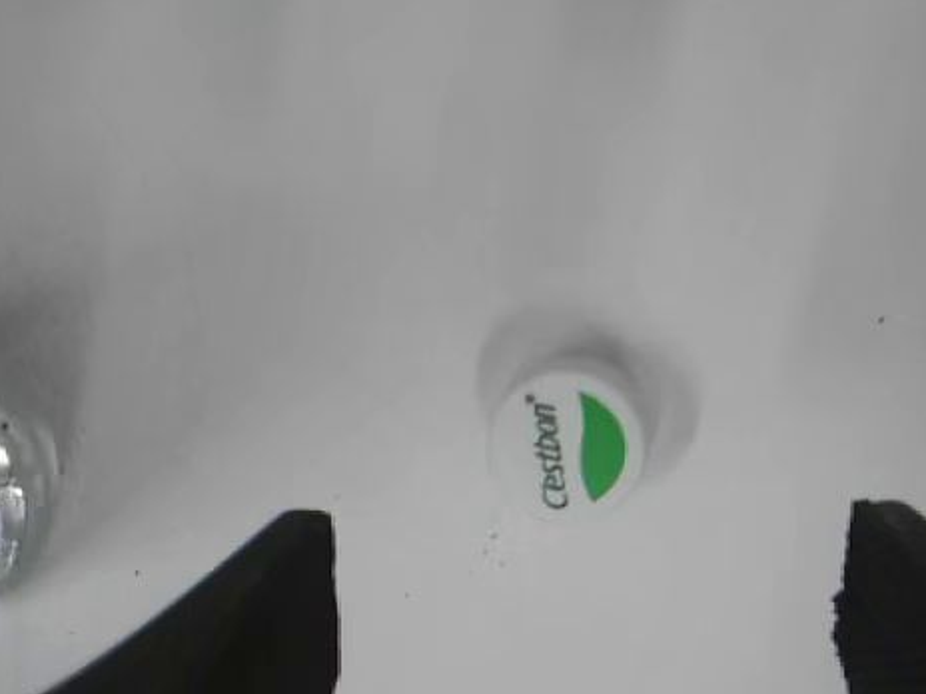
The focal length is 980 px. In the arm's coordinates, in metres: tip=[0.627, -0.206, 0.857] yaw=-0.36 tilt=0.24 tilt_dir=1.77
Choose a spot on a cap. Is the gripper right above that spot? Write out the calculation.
Cap: at (567, 445)
Going straight down, the gripper lands at: (630, 425)
Offset right in the image ~ -0.012 m
Offset up in the image ~ -0.006 m
Image right, in the arm's axes = (cos(yaw), sin(yaw)) = (cos(-0.36), sin(-0.36)) = (0.936, -0.352)
Image up, in the arm's axes = (-sin(yaw), cos(yaw)) = (0.352, 0.936)
Move = offset right * image right + offset up * image up = -0.012 * (0.936, -0.352) + (-0.006) * (0.352, 0.936) = (-0.013, -0.001) m
Target = tip + move = (0.627, -0.206) + (-0.013, -0.001) = (0.614, -0.207) m
Length of the move = sqrt((-0.013)**2 + (-0.001)**2) = 0.013 m
Lined up (within 0.02 m)? 0.013 < 0.02, so yes
